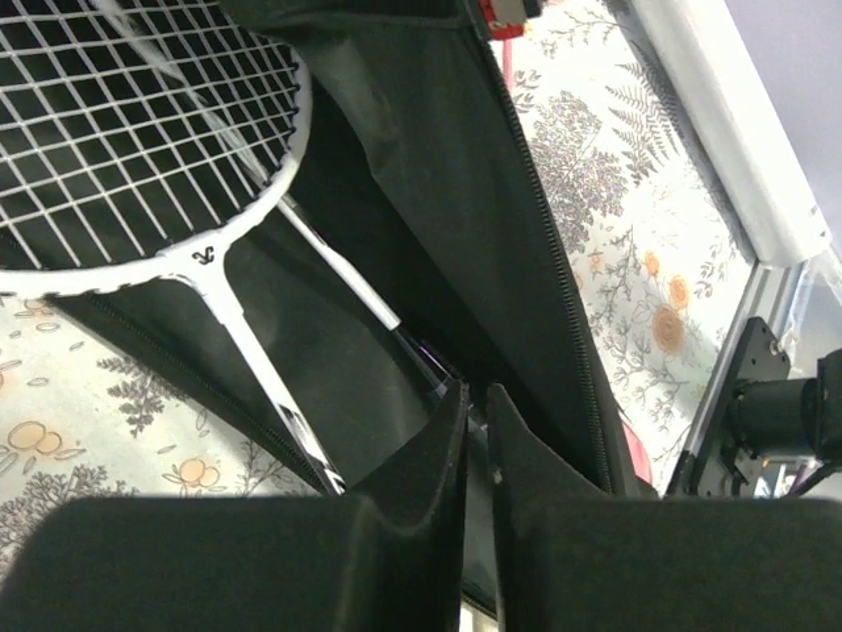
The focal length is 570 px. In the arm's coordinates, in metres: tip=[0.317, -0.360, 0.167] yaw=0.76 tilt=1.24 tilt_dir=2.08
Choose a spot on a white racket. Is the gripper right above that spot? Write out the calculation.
White racket: pixel (115, 111)
Going straight down, the gripper lands at: (302, 431)
Error right in the picture ~ -0.093 m
Error up in the picture ~ 0.121 m
Picture right, in the arm's axes = (cos(yaw), sin(yaw)) = (cos(0.76), sin(0.76)) = (0.725, 0.689)
Picture up, in the arm's axes = (-sin(yaw), cos(yaw)) = (-0.689, 0.725)
Move = error right * picture right + error up * picture up = -0.093 * (0.725, 0.689) + 0.121 * (-0.689, 0.725) = (-0.151, 0.024) m
Goal = tip + move = (0.317, -0.360) + (-0.151, 0.024) = (0.166, -0.336) m
Length of the move = sqrt((-0.151)**2 + 0.024**2) = 0.153 m
Lined up (within 0.02 m)? 0.153 >= 0.02, so no
